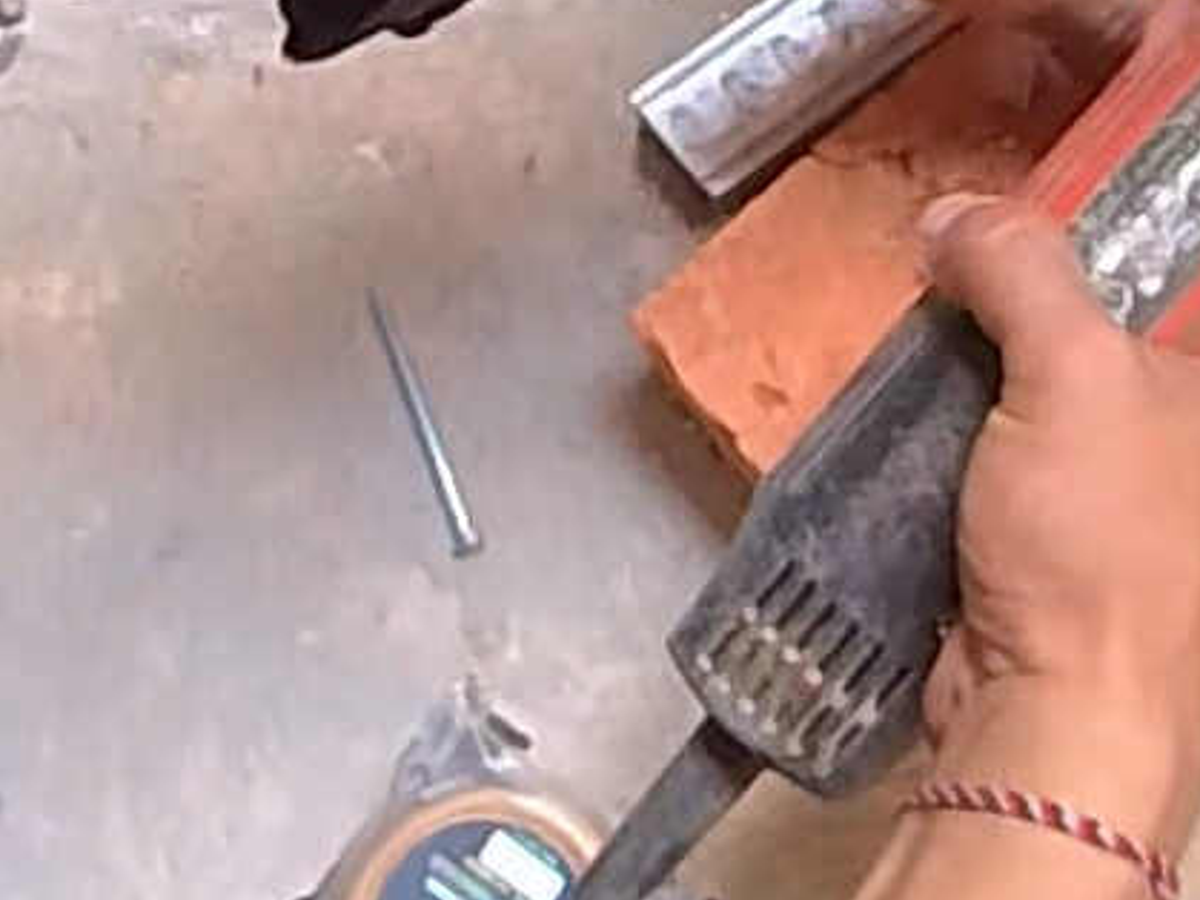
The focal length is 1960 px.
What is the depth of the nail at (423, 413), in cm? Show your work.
Opposite edges: (379, 295), (471, 557)
Real span ≈ 7.0 cm
Span in pixels = √((471 - 379)² + (557 - 295)²) = 278 px
Depth = focal length × real span / span in pixels = 1960 × 7.0 / 278 = 49.4 cm
